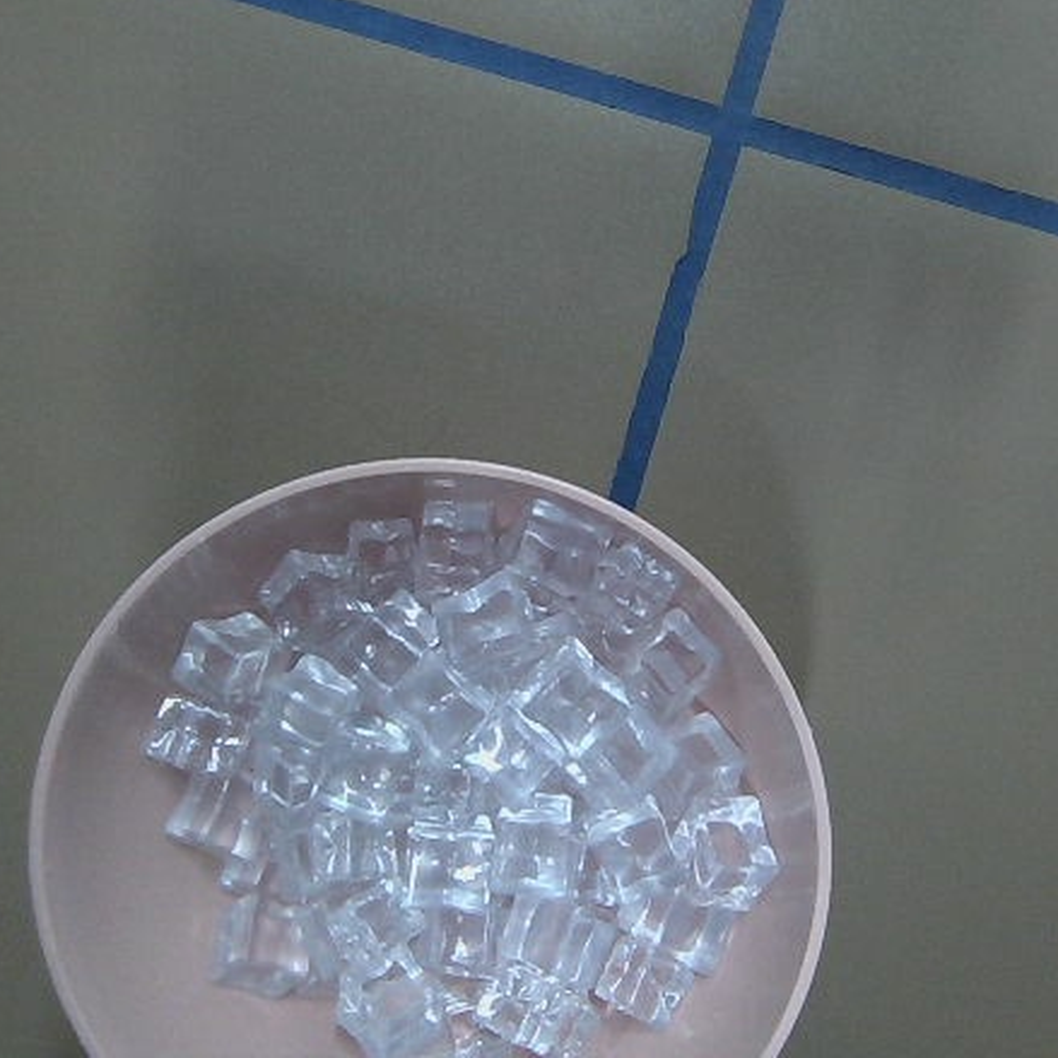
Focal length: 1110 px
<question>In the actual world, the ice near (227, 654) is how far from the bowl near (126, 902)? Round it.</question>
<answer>Taking depth into account, the ice near (227, 654) and the bowl near (126, 902) are 7 cm apart.</answer>
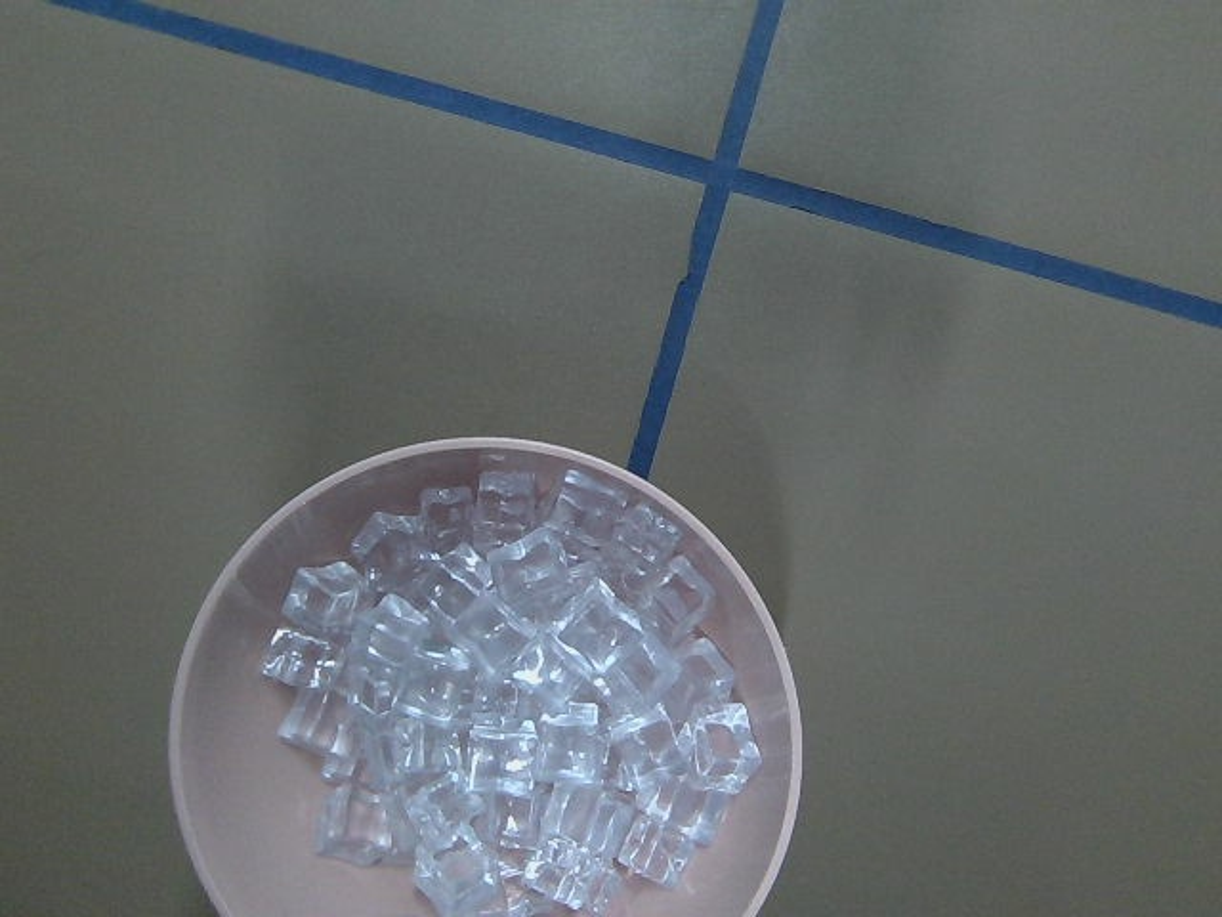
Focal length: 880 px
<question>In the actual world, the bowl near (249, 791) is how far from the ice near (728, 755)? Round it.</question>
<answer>Taking depth into account, the bowl near (249, 791) and the ice near (728, 755) are 17 cm apart.</answer>
